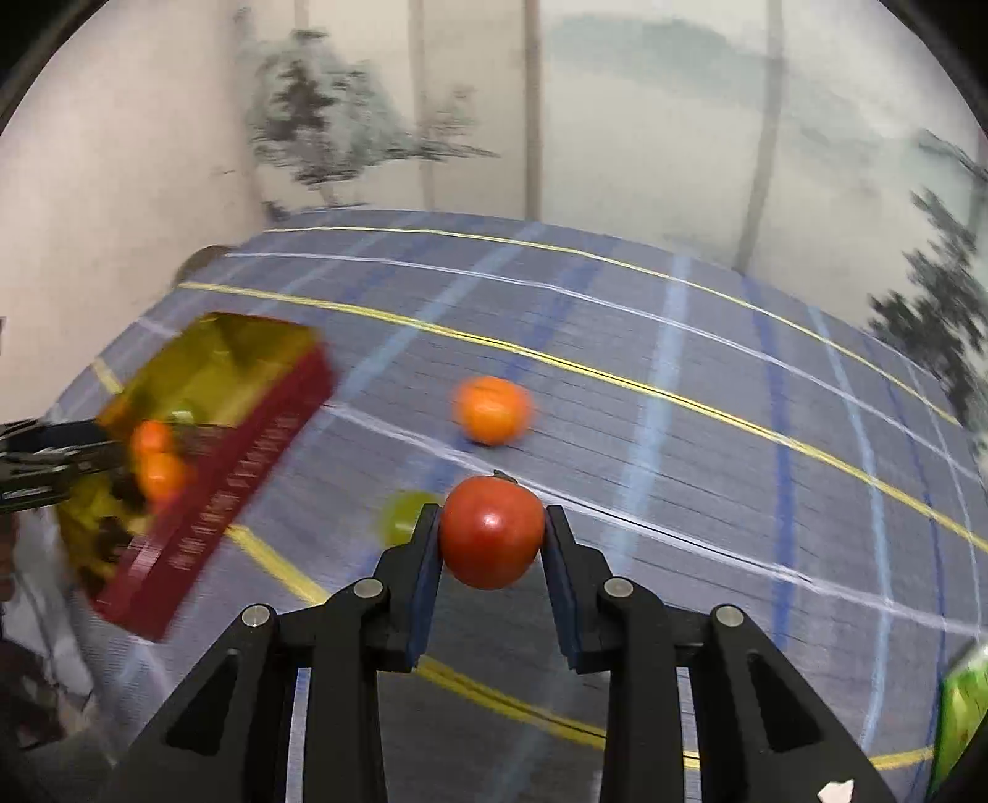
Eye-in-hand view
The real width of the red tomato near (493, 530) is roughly 30 millimeters.
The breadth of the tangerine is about 47 millimeters.
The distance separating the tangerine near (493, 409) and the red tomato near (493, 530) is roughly 116 millimeters.
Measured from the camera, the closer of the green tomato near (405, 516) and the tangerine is the green tomato.
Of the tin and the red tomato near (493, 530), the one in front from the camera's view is the red tomato.
